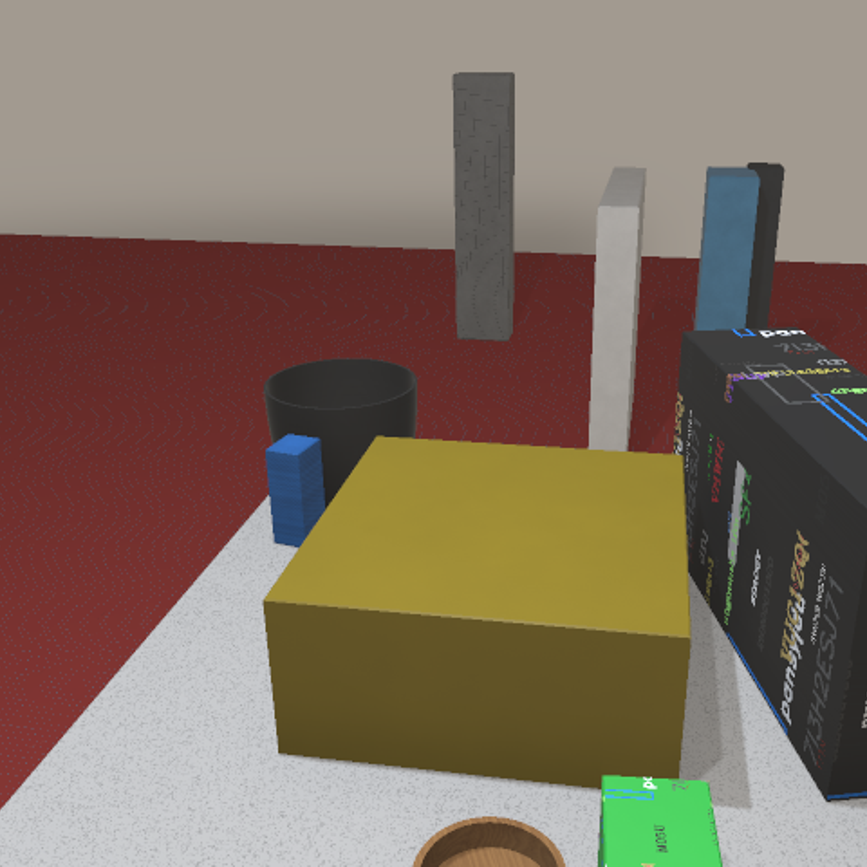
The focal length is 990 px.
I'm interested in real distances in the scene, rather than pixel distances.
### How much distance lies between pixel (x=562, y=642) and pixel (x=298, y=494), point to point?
25.7 cm

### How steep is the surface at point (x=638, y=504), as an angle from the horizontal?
0 deg

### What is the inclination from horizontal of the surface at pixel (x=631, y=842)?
0 deg

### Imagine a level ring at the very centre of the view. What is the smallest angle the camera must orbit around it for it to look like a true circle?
68 deg

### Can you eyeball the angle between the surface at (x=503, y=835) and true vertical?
4 deg

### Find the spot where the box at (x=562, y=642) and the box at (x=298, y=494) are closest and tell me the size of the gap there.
4.9 cm

